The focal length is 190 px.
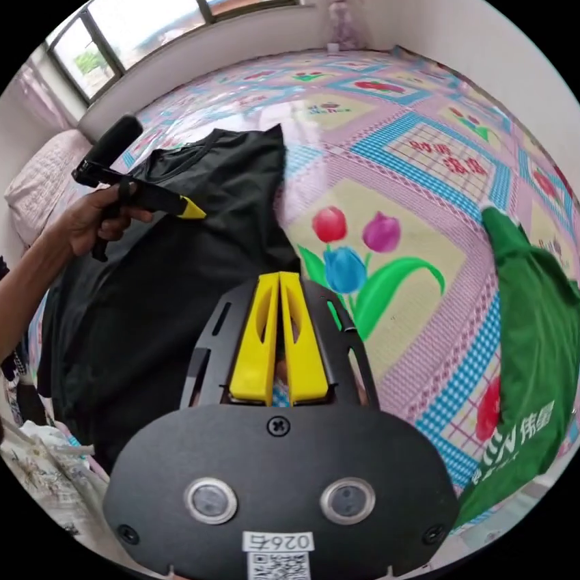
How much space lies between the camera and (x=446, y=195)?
264mm

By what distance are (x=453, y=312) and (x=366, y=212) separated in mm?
205

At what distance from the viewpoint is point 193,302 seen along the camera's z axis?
283 mm

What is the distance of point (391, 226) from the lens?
0.268 meters

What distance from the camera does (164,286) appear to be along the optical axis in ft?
1.021

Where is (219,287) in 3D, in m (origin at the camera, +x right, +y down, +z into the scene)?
(-0.105, -0.002, 0.274)

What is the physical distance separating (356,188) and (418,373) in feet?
1.010

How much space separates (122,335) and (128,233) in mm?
273

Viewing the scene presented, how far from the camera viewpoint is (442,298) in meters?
0.225

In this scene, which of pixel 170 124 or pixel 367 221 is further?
pixel 170 124

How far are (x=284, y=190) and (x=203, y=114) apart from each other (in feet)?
2.382

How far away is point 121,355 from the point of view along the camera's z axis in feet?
0.935

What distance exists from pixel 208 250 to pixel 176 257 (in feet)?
0.248

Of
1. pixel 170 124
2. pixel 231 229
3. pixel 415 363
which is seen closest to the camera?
pixel 415 363

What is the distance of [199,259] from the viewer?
0.304 meters

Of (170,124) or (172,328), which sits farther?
(170,124)

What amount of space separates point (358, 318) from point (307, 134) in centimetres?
44.1

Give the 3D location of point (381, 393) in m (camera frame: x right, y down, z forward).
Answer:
(0.115, 0.131, 0.206)

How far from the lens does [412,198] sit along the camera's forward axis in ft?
0.902

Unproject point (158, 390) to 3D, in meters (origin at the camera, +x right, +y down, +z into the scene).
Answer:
(-0.222, 0.174, 0.256)

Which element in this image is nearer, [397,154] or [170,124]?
[397,154]

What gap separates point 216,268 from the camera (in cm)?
28.9

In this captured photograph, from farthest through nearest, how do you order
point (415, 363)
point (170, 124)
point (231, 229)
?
point (170, 124) > point (231, 229) > point (415, 363)
